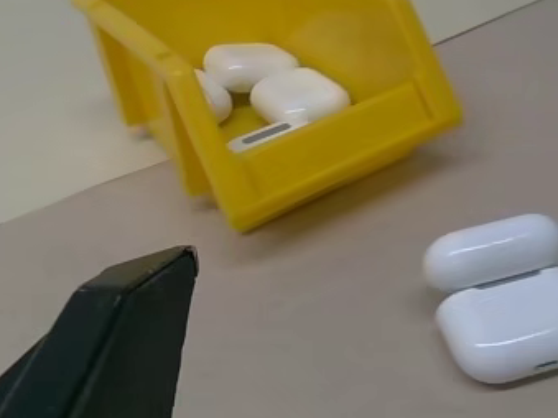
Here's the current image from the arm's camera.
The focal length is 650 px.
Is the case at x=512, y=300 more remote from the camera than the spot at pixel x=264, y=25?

no

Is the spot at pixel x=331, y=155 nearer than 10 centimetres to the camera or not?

no

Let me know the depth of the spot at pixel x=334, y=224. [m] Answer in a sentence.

In this image, the depth of the spot at pixel x=334, y=224 is roughly 0.264 metres.

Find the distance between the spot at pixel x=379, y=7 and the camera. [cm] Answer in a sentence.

Along the camera's viewing axis, the spot at pixel x=379, y=7 is 27.7 centimetres out.

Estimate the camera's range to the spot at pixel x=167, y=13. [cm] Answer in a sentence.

The depth of the spot at pixel x=167, y=13 is 36.0 centimetres.

